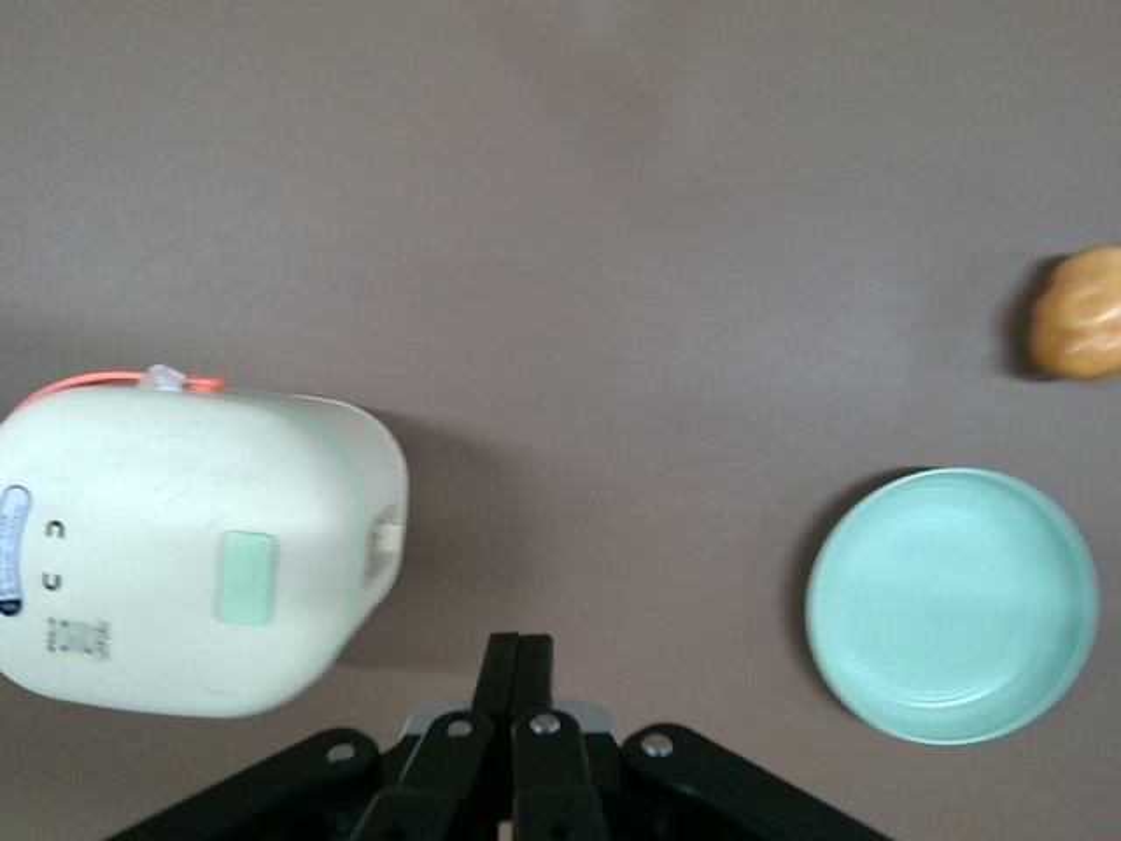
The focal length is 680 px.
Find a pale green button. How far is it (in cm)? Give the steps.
Location: (247, 568)
Opposite edges: (243, 622), (250, 533)
Size in the image = √((250 - 243)² + (622 - 533)²) = 89 px
True size ≈ 4.4 cm
Depth = focal length · true size / size in the image = 680 · 4.4 / 89 = 33.6 cm
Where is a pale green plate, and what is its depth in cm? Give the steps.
Location: (951, 600)
Opposite edges: (951, 468), (951, 743)
Size in the image = 743 - 468 = 275 px
True size ≈ 19.8 cm
Depth = focal length · true size / size in the image = 680 · 19.8 / 275 = 49.0 cm
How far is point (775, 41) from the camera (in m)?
0.48
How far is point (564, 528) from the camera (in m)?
0.49
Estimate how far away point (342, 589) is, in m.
0.34
